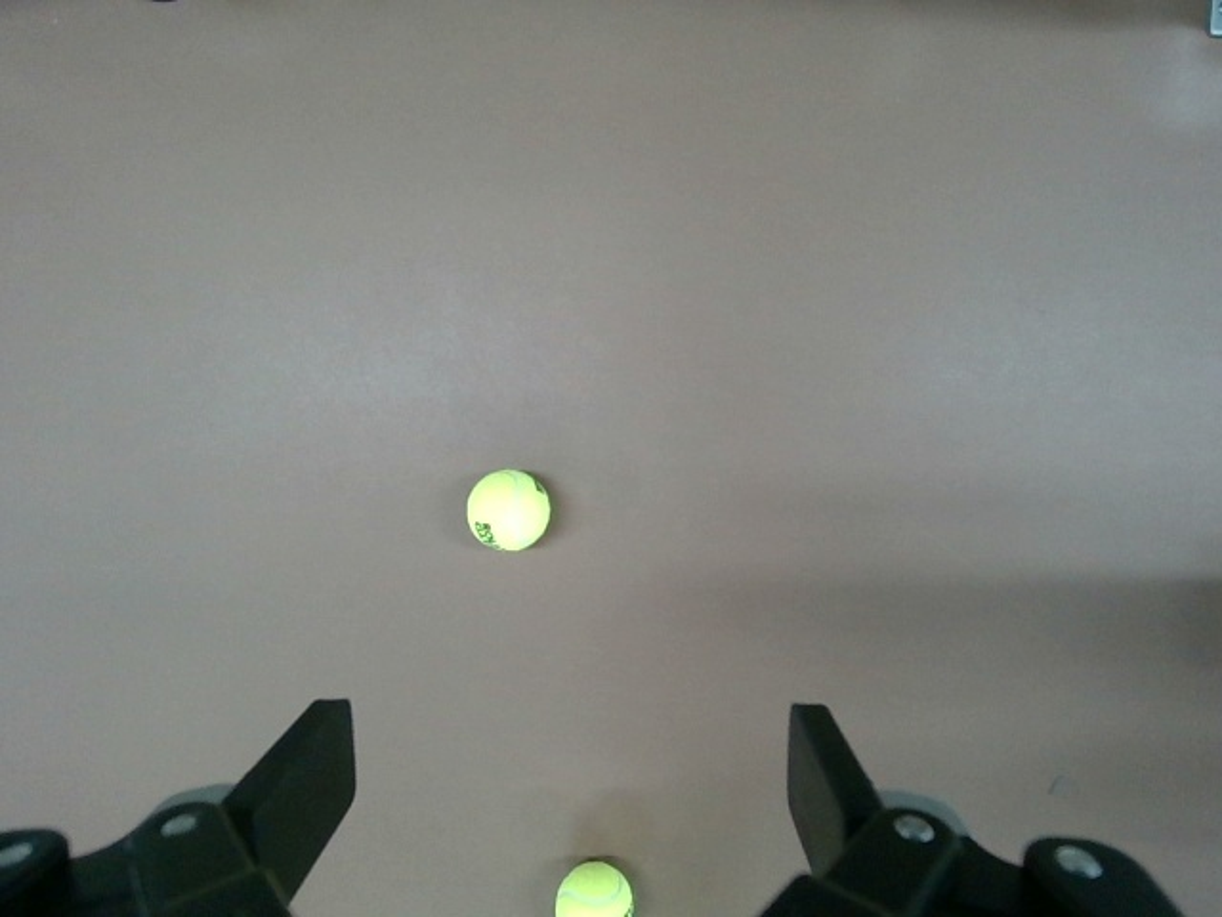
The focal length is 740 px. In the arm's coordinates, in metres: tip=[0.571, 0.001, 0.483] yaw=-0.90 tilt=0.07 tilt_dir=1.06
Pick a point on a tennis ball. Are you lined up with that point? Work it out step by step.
Tennis ball: pixel (506, 505)
Where the gripper would land: (621, 524)
Offset right in the picture ≈ -0.089 m
Offset up in the picture ≈ 0.022 m
Picture right, in the arm's axes = (cos(yaw), sin(yaw)) = (cos(-0.90), sin(-0.90)) = (0.622, -0.783)
Picture up, in the arm's axes = (-sin(yaw), cos(yaw)) = (0.783, 0.622)
Move = offset right × picture right + offset up × picture up = -0.089 × (0.622, -0.783) + 0.022 × (0.783, 0.622) = (-0.038, 0.083) m
Target = tip + move = (0.571, 0.001) + (-0.038, 0.083) = (0.533, 0.084) m
Length of the move = √((-0.038)² + 0.083²) = 0.091 m
Lined up (within 0.02 m)? 0.091 ≥ 0.02, so no
